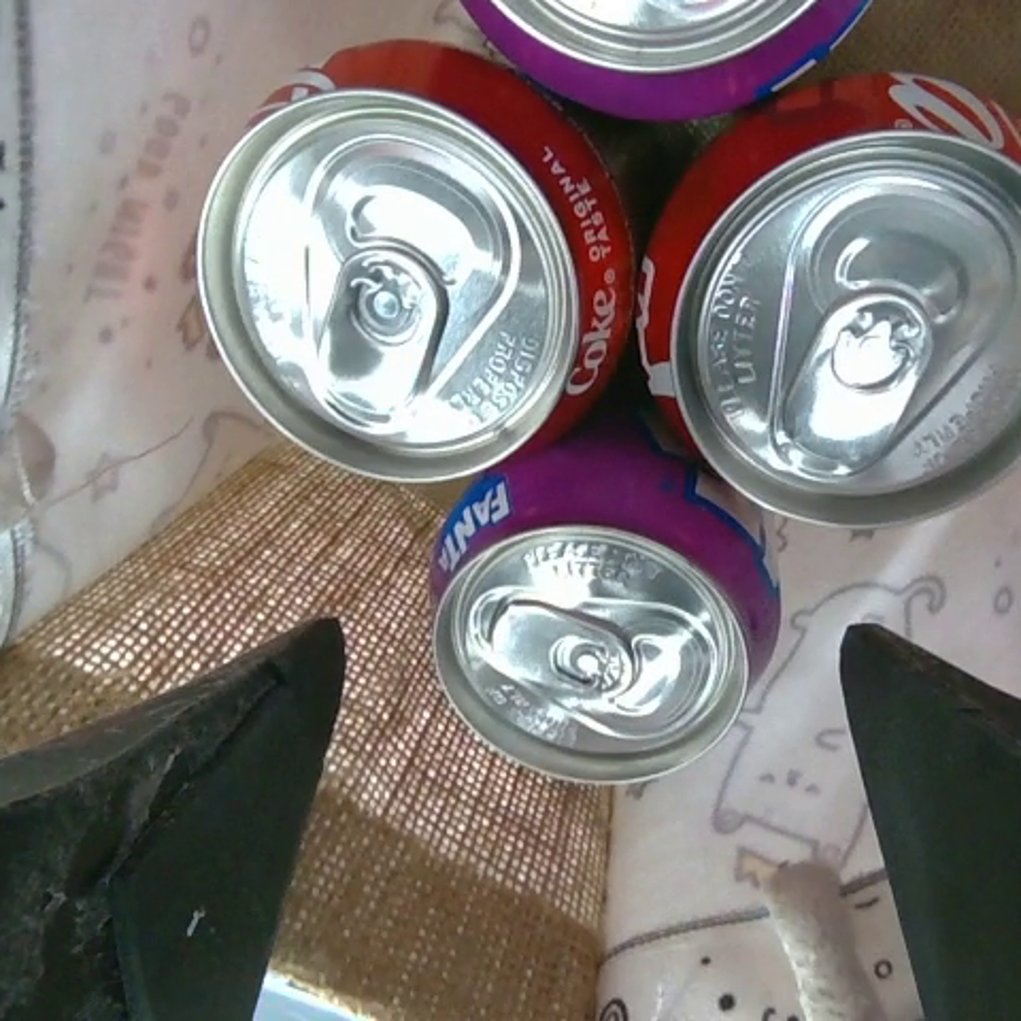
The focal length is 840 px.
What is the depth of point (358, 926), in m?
0.123
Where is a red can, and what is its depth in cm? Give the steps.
Pixel: (864, 296)
Endpoints: (735, 128), (1002, 471)
Size in pixels = sqrt((1002 - 735)**2 + (471 - 128)**2) = 435 px
True size ~ 6.0 cm
Distance = focal length * true size / size in pixels = 840 * 6.0 / 435 = 11.6 cm
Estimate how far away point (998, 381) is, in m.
0.111
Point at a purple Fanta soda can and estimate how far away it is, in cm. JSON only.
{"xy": [605, 575], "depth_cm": 13.1}
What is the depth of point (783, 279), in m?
0.107
